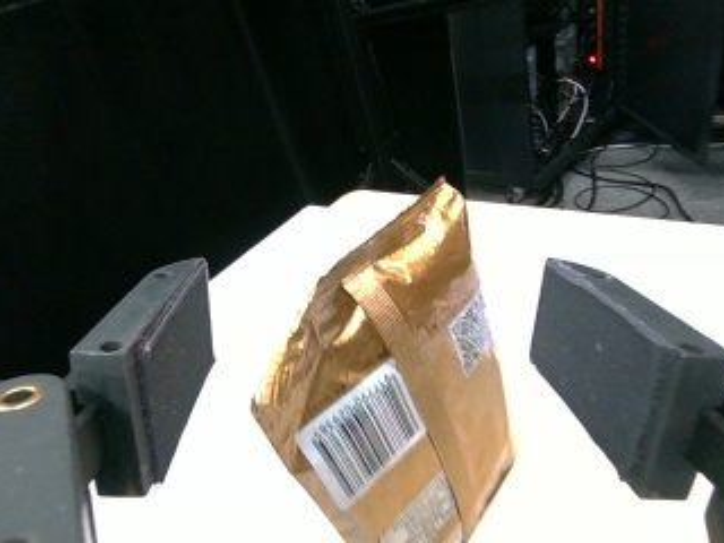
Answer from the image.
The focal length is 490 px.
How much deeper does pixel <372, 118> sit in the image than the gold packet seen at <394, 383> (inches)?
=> 52.2 inches
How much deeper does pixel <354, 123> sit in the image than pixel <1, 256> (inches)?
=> 22.1 inches
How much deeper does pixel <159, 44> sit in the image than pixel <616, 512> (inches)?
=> 33.3 inches
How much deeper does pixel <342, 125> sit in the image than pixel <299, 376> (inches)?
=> 55.6 inches
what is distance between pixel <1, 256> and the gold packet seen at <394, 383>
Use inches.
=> 43.2 inches
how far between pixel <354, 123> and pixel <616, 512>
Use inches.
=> 54.7 inches
